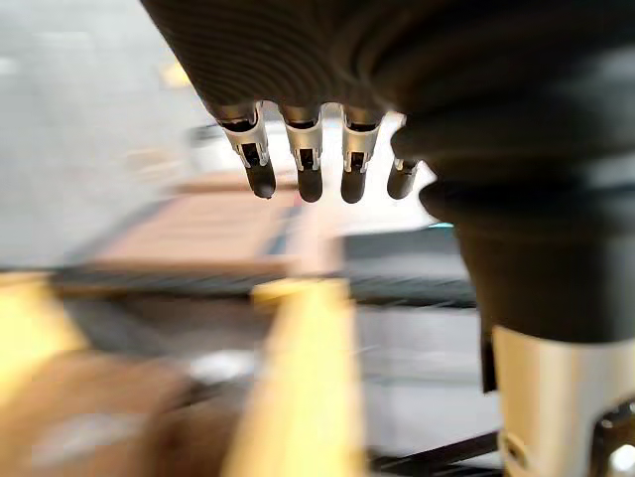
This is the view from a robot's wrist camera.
1. I wonder if pixel (267, 170) is further away from the camera than pixel (521, 455). (Y/N)
Y.
2. Pixel (348, 69) vs pixel (48, 150): is the first one nearer the camera? (Y/N)
Y.
3. Determine whether pixel (414, 102) is positioned at a distance of less than 10 cm from the camera. (Y/N)
Y.
4. how far away is pixel (206, 82) from the camera in this shot
Tell me briefly.
Pixel (206, 82) is at a depth of 8.4 cm.
5. How far is pixel (348, 69) from pixel (206, 82)? Tell me briefly.
The Euclidean distance from pixel (348, 69) to pixel (206, 82) measures 4.2 cm.
